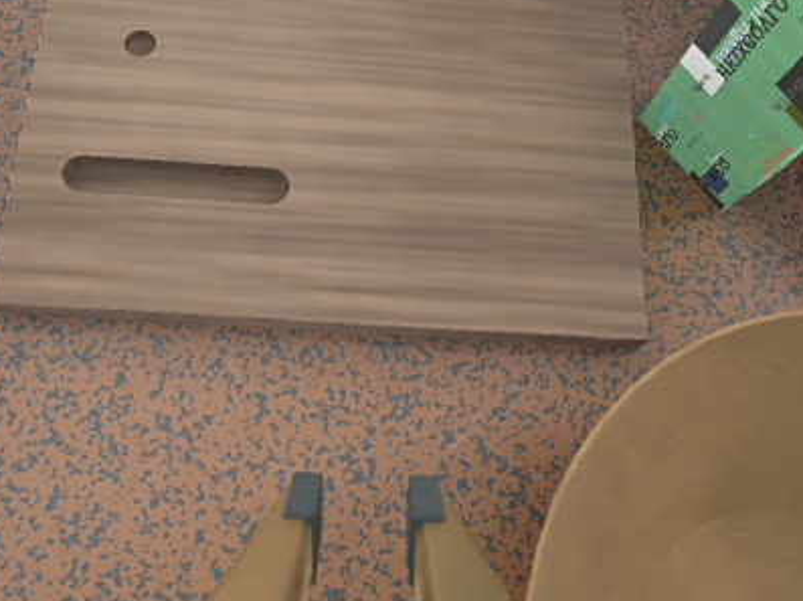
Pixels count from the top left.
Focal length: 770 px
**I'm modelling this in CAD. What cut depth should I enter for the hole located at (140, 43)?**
Roughly 0.004 m.

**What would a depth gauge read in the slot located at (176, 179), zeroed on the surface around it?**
Roughly 0.007 m.

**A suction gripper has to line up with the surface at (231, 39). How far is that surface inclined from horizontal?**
Roughly 0°.

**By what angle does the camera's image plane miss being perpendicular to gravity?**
Roughly 19°.

